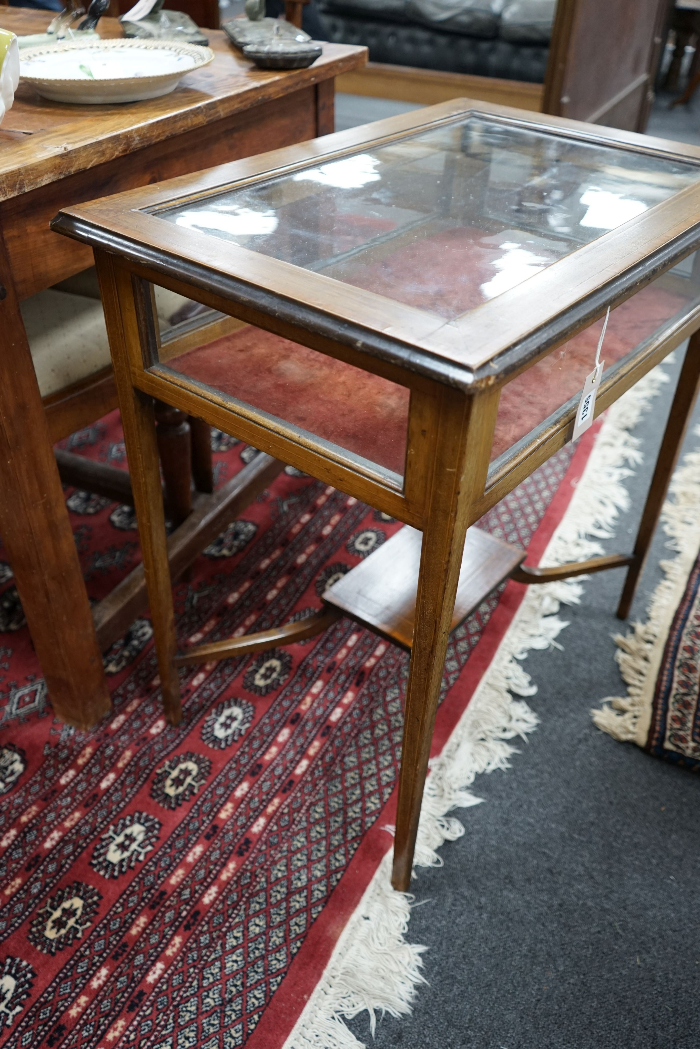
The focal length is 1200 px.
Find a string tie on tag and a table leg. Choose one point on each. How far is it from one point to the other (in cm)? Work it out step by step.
String tie on tag: at (601, 338), depth ≈ 138.3 cm
Table leg: at (438, 593), depth ≈ 140.7 cm
Difference across the image ≈ 35.0 cm
Depth difference = 140.7 − 138.3 = 2.4 cm
Straight-line distance = √(difference across the image² + depth difference²) = √(35.0² + 2.4²) = 35.1 cm
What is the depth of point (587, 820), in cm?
187.9
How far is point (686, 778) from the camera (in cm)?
196.0
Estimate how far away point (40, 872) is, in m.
1.779
